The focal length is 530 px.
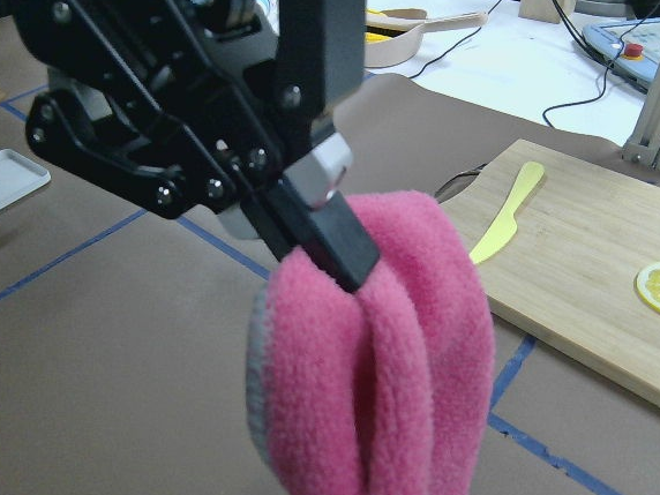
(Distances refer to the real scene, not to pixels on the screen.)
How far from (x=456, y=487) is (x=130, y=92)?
0.546 ft

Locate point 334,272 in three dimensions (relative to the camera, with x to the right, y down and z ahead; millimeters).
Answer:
(1, 8, 166)

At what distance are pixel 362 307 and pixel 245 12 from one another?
0.309 ft

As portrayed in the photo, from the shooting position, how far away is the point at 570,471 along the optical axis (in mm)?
353

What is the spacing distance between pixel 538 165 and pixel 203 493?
0.451 meters

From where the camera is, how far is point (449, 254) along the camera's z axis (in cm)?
18.3

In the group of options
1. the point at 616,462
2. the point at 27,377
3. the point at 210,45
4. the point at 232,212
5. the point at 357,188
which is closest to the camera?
the point at 210,45

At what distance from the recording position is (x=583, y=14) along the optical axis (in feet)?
4.016

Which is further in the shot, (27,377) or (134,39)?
(27,377)

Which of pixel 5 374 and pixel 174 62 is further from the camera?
pixel 5 374

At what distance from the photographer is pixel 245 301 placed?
0.477 metres

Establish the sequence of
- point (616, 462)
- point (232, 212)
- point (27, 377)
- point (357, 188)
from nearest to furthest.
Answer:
point (232, 212) < point (616, 462) < point (27, 377) < point (357, 188)

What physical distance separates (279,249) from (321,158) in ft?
0.112

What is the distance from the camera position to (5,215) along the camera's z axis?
0.586 m

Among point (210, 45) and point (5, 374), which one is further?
point (5, 374)

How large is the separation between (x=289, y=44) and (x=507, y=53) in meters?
1.061

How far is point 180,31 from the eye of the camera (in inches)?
5.86

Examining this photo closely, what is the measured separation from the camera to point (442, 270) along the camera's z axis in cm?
18.0

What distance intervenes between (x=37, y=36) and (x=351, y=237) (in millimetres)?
114

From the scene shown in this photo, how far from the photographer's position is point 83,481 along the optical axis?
362 millimetres

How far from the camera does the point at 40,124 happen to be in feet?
0.597

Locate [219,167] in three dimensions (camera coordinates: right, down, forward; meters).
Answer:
(-0.034, -0.025, 0.166)

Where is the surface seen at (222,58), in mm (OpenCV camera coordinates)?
(-31, -54, 152)
